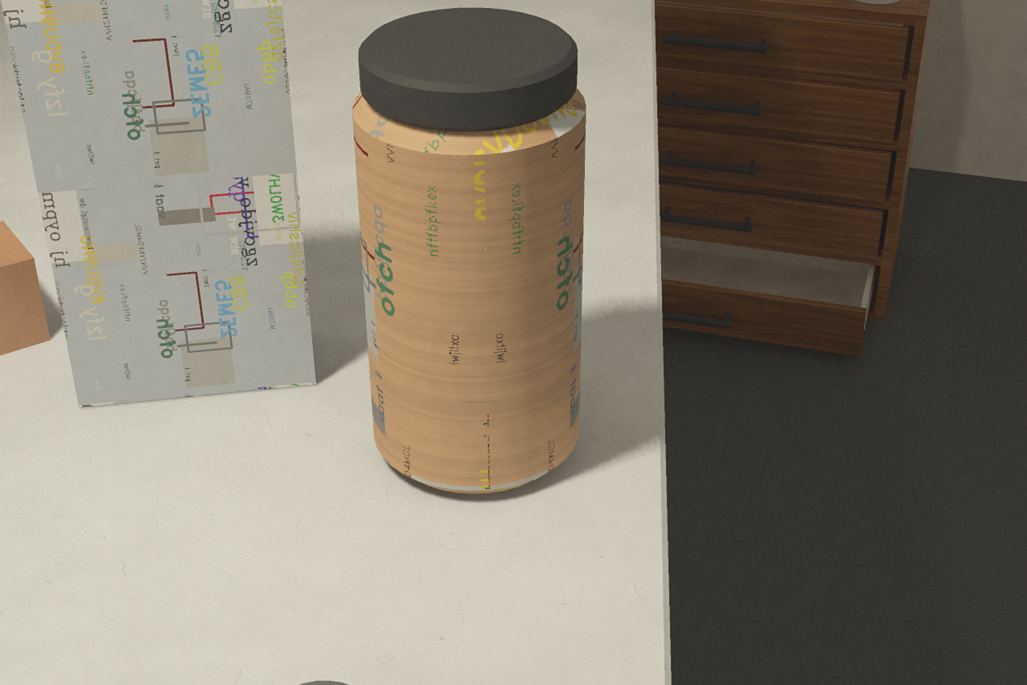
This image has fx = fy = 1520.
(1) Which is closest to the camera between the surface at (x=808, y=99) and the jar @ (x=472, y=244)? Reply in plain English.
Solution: For the surface at (x=808, y=99) versus the jar @ (x=472, y=244), closer to the camera is the jar @ (x=472, y=244).
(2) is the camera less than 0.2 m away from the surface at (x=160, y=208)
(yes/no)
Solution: No.
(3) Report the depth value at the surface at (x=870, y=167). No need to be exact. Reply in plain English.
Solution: The camera's distance to the surface at (x=870, y=167) comes out to 2.2 m.
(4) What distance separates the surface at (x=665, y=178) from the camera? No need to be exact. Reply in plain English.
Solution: The depth at the surface at (x=665, y=178) is 2.3 m.
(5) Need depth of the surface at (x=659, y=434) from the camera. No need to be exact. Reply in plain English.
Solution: The camera is separated from the surface at (x=659, y=434) by 0.5 m.
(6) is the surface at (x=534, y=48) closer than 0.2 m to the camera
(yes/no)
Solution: No.
